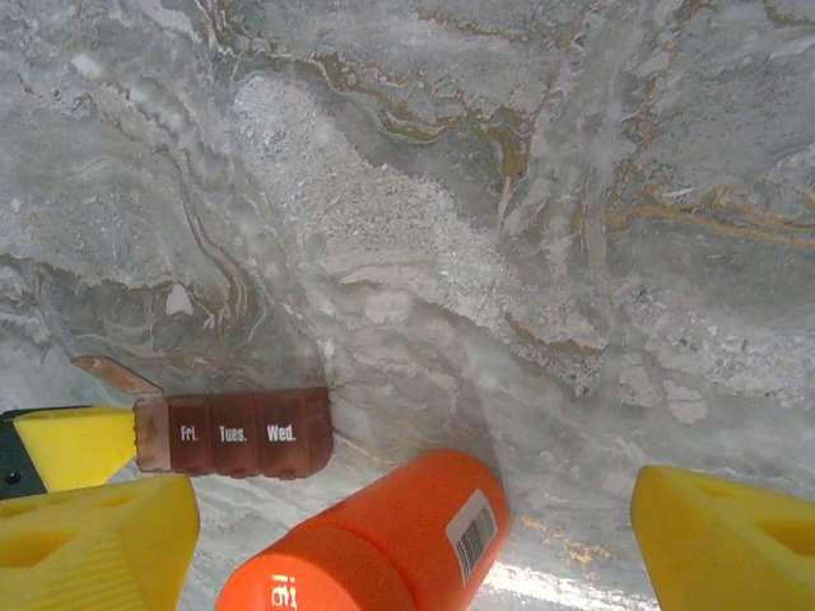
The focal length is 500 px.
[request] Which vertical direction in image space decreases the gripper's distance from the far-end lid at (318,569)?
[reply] down
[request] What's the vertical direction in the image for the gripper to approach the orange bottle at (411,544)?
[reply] down
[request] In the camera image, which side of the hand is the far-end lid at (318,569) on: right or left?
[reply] left
